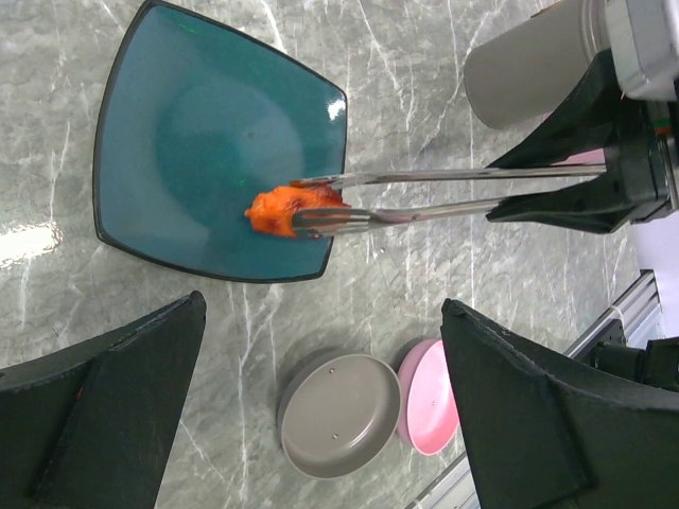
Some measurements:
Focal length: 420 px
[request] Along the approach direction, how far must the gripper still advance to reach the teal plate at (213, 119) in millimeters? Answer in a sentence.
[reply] The approach-axis offset between the TCP and the teal plate is 191 mm.
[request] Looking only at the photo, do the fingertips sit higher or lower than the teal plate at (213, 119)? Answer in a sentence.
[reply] In the photo, the fingertips appear lower than the teal plate at (213, 119).
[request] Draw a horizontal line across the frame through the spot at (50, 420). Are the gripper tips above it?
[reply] Yes.
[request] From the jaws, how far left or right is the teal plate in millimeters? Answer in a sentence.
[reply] The side-to-side move that centers the gripper on the teal plate is 89 mm to the left.
